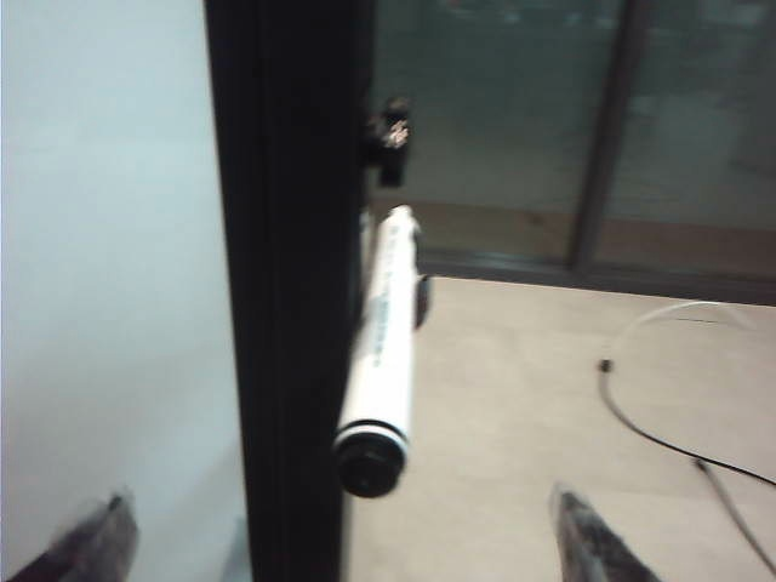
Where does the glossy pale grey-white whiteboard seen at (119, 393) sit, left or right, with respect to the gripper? left
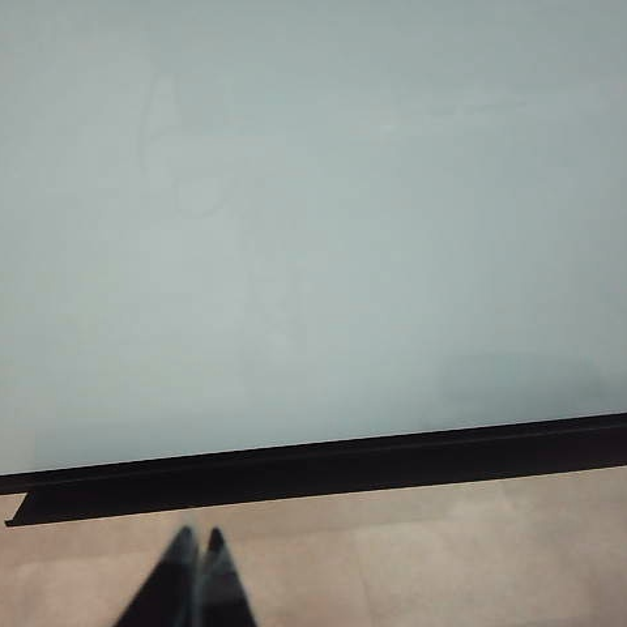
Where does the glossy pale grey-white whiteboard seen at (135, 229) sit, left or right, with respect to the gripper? left
